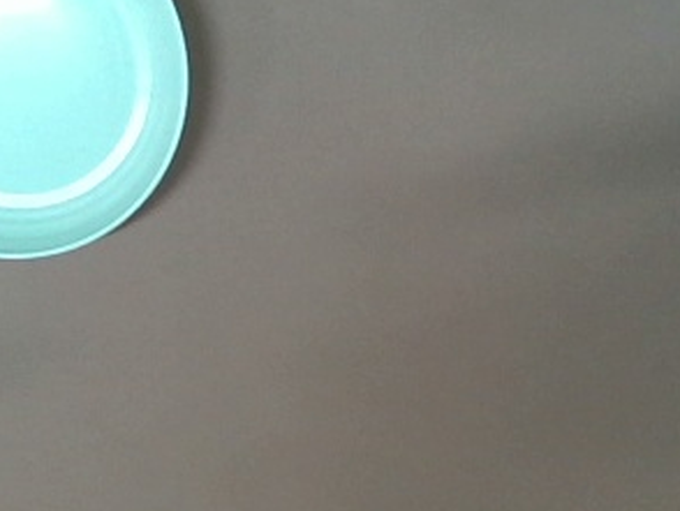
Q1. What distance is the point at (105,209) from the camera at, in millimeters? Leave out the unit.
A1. 486

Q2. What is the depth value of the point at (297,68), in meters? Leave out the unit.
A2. 0.487

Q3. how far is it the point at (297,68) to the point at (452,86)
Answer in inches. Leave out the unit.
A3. 3.3

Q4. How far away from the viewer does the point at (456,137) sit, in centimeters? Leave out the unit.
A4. 50.4

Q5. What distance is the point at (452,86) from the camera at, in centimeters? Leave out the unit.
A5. 49.5

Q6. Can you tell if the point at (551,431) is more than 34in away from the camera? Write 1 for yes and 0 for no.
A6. 0

